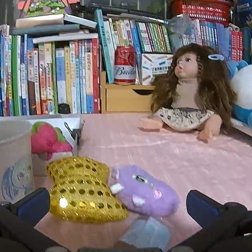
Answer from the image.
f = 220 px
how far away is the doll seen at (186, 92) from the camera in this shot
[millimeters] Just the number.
485

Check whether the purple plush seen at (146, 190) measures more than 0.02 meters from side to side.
Yes.

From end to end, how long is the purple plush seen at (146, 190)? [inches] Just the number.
3

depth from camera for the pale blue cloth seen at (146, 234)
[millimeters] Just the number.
172

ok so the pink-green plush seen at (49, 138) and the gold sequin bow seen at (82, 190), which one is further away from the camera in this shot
pink-green plush

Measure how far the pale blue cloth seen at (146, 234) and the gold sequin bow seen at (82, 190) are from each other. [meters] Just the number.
0.07

